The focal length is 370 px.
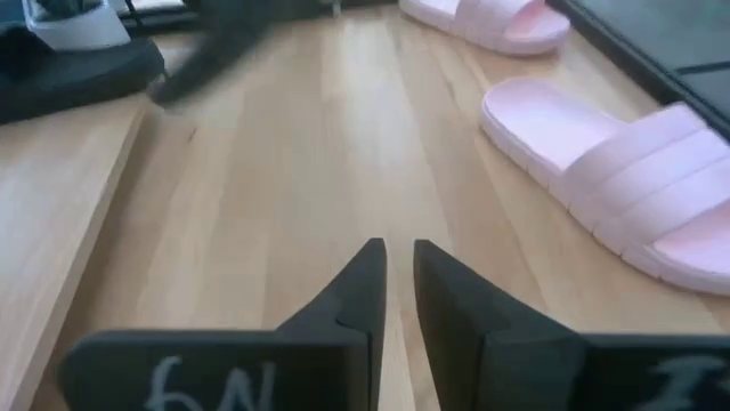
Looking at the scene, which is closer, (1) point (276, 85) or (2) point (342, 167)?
(2) point (342, 167)

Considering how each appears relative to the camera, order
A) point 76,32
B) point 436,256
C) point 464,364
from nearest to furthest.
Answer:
point 464,364 → point 436,256 → point 76,32

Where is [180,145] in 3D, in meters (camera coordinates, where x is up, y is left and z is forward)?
(0.064, 0.197, 0.397)

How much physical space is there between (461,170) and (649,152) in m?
0.13

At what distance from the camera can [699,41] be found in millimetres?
2166

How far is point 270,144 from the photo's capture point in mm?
381

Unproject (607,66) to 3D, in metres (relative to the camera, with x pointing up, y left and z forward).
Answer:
(0.155, -0.273, 0.411)

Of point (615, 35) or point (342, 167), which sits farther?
point (615, 35)

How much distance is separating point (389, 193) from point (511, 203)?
98mm

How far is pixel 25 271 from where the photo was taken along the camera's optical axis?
0.24 m

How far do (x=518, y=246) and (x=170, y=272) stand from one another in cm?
26.2

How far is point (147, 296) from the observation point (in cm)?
27.1

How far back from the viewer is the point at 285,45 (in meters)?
0.54

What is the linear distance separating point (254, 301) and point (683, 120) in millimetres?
316

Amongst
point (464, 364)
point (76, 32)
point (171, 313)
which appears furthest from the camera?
point (76, 32)

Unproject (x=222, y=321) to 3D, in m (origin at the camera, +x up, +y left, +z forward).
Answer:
(-0.079, 0.096, 0.251)

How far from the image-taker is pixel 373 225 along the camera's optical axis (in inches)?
11.56

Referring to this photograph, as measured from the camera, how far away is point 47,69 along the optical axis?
38.4 cm

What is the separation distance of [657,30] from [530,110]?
2807 mm

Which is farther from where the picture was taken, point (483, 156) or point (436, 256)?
point (483, 156)

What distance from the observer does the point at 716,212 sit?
22.4 centimetres

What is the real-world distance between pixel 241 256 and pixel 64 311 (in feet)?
0.36

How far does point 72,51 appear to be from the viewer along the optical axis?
16.04 inches
